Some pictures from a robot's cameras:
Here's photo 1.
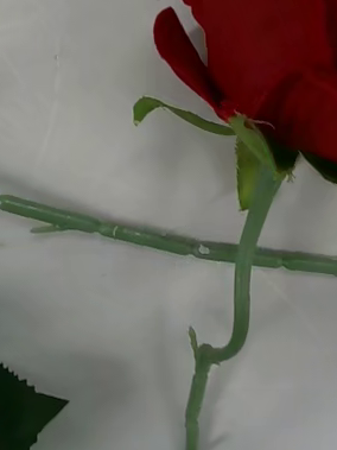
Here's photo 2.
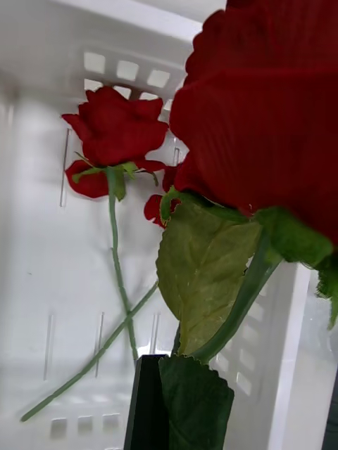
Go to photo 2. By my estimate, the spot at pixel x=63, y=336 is 27.5 cm from the camera.
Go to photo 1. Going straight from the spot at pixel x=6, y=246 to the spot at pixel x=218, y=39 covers 11.0 cm.
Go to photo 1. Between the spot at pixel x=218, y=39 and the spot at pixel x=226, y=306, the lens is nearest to the spot at pixel x=218, y=39.
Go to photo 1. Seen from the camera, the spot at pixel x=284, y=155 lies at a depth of 9.7 cm.
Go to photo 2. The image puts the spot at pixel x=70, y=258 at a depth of 26.9 cm.
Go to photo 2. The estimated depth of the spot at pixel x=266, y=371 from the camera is 24.5 cm.
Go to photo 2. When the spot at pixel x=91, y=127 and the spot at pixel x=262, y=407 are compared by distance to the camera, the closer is the spot at pixel x=91, y=127.
